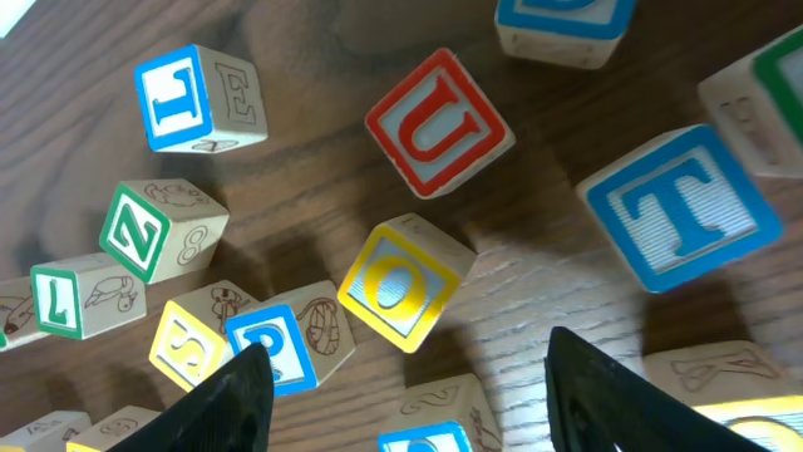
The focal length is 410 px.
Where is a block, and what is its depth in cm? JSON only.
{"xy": [439, 129], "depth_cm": 10.9}
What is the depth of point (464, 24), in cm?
13.3
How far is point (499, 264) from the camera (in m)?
0.14
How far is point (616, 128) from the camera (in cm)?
12.2
